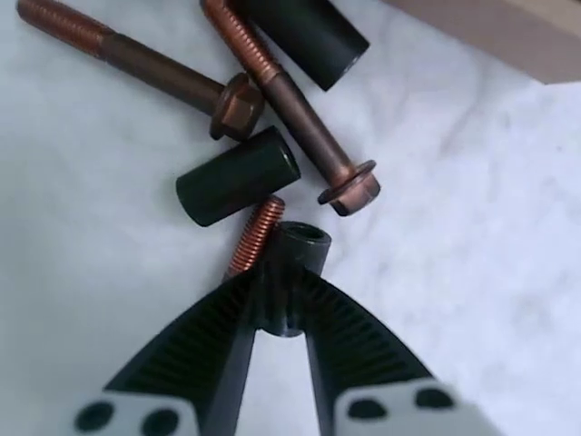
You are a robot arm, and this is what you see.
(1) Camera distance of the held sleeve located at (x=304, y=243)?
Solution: 12.1 cm
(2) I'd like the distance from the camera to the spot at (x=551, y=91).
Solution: 12.4 cm
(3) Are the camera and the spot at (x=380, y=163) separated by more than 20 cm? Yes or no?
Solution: no
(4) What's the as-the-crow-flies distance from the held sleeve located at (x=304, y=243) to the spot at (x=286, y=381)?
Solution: 6.3 cm
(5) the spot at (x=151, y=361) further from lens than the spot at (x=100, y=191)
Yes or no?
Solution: no
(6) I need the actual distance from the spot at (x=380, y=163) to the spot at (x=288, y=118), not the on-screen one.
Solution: 3.5 cm
